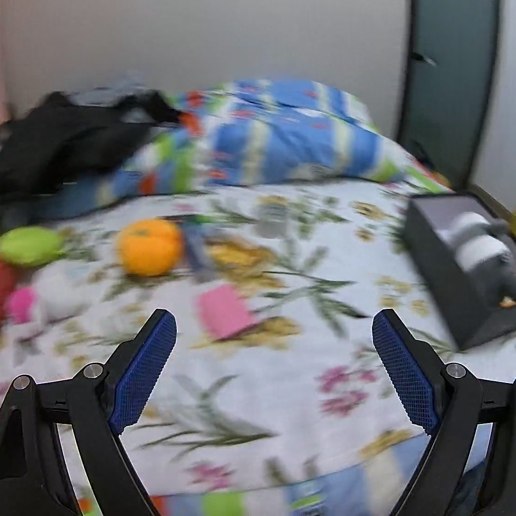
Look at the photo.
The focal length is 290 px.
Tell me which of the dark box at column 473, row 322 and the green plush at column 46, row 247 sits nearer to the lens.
the dark box
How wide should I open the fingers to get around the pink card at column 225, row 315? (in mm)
77 mm
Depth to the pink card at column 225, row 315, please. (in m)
0.449 m
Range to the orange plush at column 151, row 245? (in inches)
20.2 in
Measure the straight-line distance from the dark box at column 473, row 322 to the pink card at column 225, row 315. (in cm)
40.0 cm
